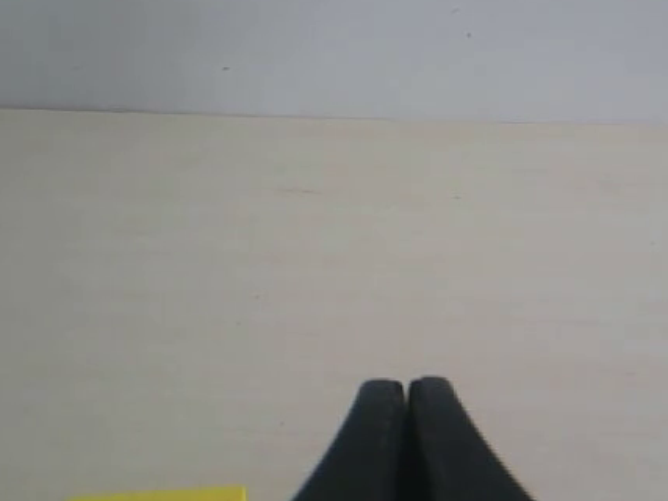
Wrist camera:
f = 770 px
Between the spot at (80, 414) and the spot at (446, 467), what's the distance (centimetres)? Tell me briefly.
From the spot at (80, 414) to the spot at (446, 467) it is 30.9 centimetres.
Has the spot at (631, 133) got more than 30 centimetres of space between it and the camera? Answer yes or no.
yes
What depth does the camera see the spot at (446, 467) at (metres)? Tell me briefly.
The distance between the lens and the spot at (446, 467) is 0.089 metres.
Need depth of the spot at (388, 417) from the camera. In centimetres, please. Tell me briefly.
The estimated depth of the spot at (388, 417) from the camera is 10.2 centimetres.
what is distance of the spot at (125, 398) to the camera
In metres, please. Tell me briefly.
Seen from the camera, the spot at (125, 398) lies at a depth of 0.374 metres.
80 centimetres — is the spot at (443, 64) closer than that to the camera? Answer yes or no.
yes
